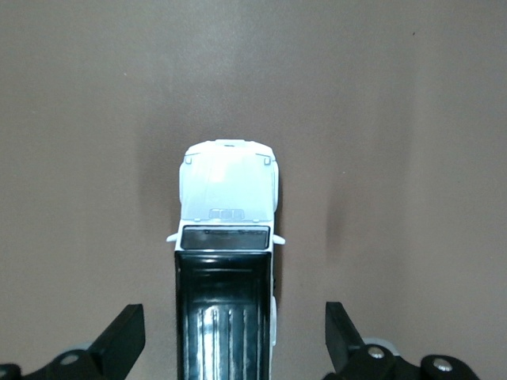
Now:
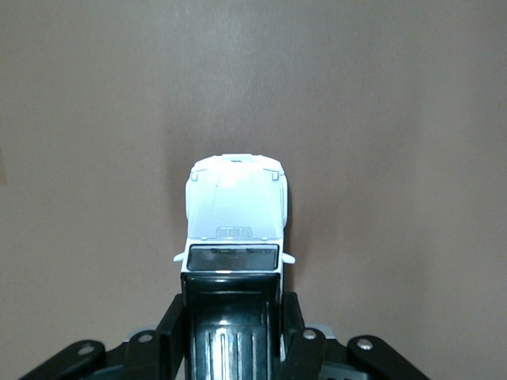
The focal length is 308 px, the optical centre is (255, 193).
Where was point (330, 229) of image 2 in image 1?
[307, 294]
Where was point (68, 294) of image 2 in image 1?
[56, 355]
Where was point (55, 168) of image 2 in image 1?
[43, 235]
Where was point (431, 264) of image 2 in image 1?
[399, 325]
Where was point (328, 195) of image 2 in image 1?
[305, 263]
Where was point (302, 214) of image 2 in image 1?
[281, 281]
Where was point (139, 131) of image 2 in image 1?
[127, 202]
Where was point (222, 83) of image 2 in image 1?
hidden
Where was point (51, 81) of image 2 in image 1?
[40, 153]
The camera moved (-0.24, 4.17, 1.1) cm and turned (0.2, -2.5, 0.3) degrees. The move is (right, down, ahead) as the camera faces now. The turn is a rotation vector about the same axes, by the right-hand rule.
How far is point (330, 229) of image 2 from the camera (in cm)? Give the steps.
Match in image 1: (307, 294)
Lens distortion: small
Without the rotation = (307, 294) rotated by (-0.2, 2.5, -0.3) degrees = (322, 296)
Disparity in y = 296 − 229 = 67 px
Pixels from centre = 296 − 193 = 103 px
Depth = (focal length × move down − pixels from centre × move ahead) / disparity = (308 × 4.17 − 103 × 1.1) / 67 = (1284.36 − 113.3) / 67 = 1171.06 / 67 = 17.5 cm
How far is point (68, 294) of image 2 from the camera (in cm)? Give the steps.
Match in image 1: (56, 355)
Lens distortion: small
Without the rotation = (56, 355) rotated by (-0.2, 2.5, -0.3) degrees = (75, 353)
Disparity in y = 353 − 294 = 59 px
Pixels from centre = 353 − 193 = 160 px
Depth = (focal length × move down − pixels from centre × move ahead) / disparity = (308 × 4.17 − 160 × 1.1) / 59 = (1284.36 − 176) / 59 = 1108.36 / 59 = 18.8 cm
